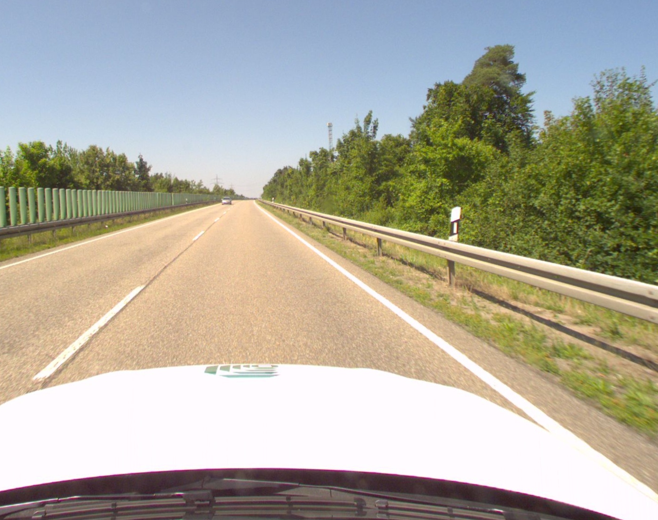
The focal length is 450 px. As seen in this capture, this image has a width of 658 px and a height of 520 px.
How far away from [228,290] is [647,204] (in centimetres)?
729

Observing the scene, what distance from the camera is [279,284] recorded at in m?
7.90

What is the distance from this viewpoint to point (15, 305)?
588cm

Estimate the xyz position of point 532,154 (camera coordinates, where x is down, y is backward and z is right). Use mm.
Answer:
(-2770, -12853, 5109)

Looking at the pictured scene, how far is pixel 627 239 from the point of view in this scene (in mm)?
9161

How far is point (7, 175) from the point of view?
846 inches

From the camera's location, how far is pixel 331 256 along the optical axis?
1149 centimetres

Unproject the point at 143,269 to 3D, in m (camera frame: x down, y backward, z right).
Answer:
(0.24, -9.11, -3.93)

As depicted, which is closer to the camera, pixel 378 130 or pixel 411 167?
pixel 411 167

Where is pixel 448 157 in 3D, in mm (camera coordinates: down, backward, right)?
(-3720, -17343, 4172)

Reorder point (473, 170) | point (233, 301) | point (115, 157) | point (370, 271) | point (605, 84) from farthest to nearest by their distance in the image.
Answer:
point (115, 157) > point (473, 170) > point (605, 84) > point (370, 271) > point (233, 301)

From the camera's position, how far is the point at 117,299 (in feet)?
20.8

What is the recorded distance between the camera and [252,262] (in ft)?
34.2

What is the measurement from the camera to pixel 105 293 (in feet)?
22.2

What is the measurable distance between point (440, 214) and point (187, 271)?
919cm

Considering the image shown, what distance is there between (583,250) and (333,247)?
5955 millimetres

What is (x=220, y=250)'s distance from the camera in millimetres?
12403

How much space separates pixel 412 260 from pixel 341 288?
3.73m

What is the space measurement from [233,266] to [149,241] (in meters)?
6.73

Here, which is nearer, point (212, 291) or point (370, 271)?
point (212, 291)

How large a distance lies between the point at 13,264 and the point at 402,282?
8.57 m

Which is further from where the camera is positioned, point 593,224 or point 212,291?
point 593,224

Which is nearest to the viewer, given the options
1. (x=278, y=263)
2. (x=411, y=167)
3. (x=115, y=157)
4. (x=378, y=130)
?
(x=278, y=263)
